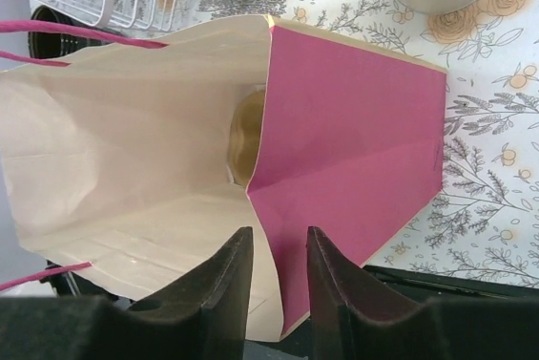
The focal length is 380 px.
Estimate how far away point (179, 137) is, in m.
0.35
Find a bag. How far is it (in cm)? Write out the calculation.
Pixel: (114, 131)
Endpoints: (7, 184), (441, 173)
Span in pixels = sqrt((441 - 7)**2 + (184 - 173)**2) = 434 px
True span ~ 32.8 cm
Depth = focal length * true span / span in pixels = 380 * 32.8 / 434 = 28.7 cm
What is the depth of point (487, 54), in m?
0.31
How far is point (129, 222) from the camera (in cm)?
29.3
